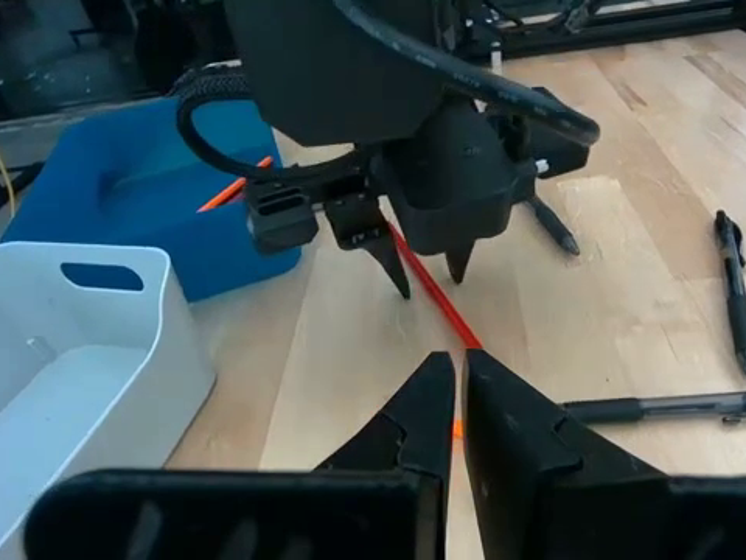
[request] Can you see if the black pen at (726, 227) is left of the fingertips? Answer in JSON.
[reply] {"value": false}
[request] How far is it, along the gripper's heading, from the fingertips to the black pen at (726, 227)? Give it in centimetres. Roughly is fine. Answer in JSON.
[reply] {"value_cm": 22}
